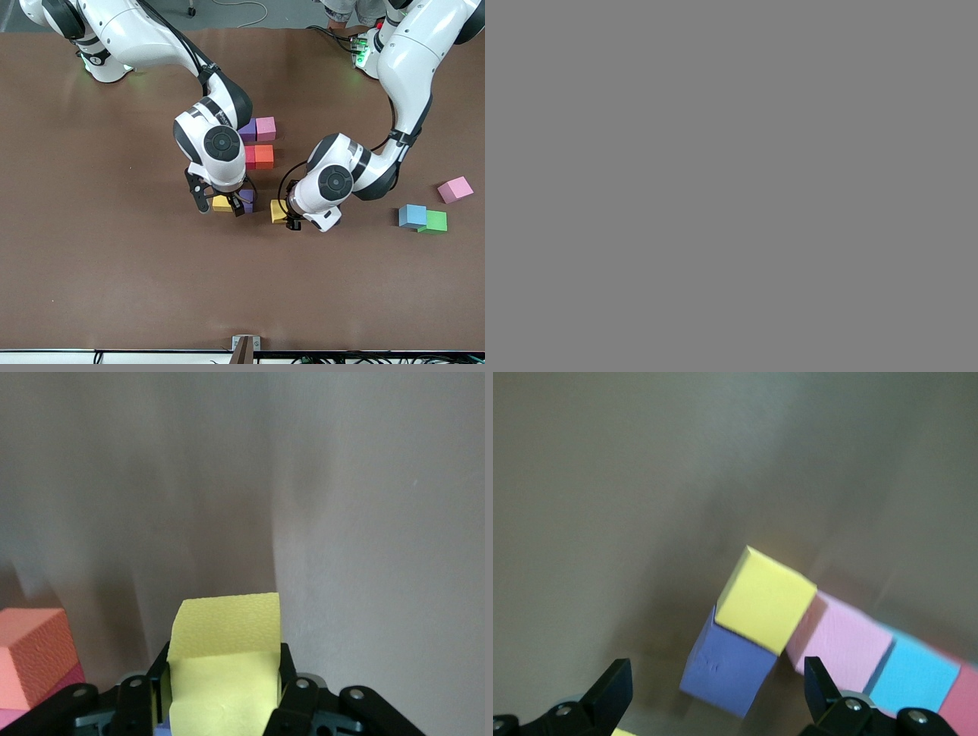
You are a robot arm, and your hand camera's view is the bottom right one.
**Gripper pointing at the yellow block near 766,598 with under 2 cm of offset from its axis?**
No.

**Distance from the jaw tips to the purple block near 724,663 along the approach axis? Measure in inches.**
2.7

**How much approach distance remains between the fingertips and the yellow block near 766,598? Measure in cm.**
6.7

